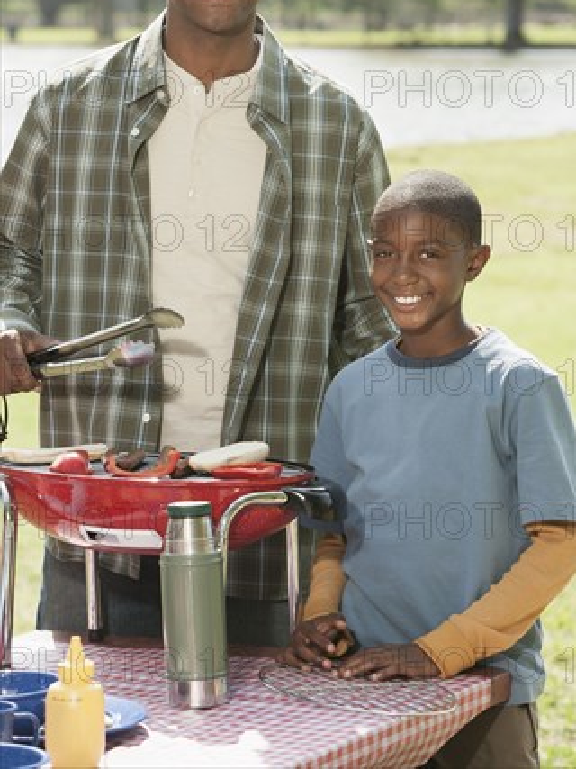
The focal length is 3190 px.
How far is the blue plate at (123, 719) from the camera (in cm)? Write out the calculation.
Opposite edges: (114, 695), (114, 737)
Real size across the view ≈ 6.1 cm
Size in the image = 737 − 695 = 42 px
Depth = focal length × real size ÷ size in the image = 3190 × 6.1 ÷ 42 = 463.3 cm
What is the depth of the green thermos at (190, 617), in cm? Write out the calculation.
Opposite edges: (190, 501), (196, 708)
Real size across the view ≈ 30.6 cm
Size in the image = √((196 − 190)² + (708 − 501)²) = 207 px
Depth = focal length × real size ÷ size in the image = 3190 × 30.6 ÷ 207 = 471.6 cm
